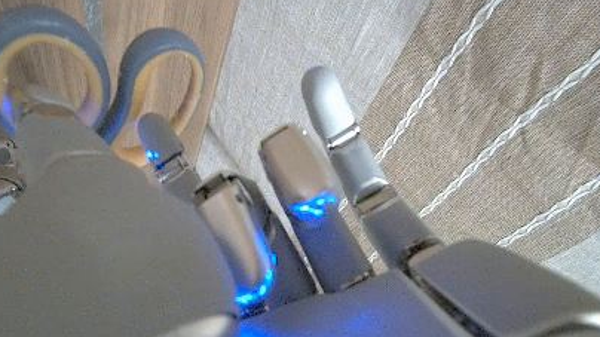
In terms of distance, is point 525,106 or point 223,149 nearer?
point 525,106

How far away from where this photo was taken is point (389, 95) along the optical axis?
0.489 meters

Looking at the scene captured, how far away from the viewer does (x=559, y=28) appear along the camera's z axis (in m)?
0.374

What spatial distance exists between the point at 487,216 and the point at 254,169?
15.92 inches

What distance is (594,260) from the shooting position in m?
0.480

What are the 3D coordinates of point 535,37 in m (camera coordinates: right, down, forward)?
(0.232, -0.117, 0.386)

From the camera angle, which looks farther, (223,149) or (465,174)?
(223,149)

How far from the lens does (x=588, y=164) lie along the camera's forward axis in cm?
42.6

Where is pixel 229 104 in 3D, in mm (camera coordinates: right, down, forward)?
(-136, -108, 625)

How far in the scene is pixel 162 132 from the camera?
127 millimetres

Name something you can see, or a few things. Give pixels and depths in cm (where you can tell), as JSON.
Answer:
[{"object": "scissors", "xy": [92, 77]}, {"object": "striped beige curtain", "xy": [533, 70], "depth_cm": 40.1}]

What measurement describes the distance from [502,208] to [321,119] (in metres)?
0.463

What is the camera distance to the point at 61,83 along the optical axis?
292 millimetres

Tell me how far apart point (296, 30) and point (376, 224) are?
437 mm

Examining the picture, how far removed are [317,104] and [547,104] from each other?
0.390m

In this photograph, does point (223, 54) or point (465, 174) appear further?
point (223, 54)

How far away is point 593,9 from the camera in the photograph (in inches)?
14.09

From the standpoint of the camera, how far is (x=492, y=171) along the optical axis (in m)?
0.478
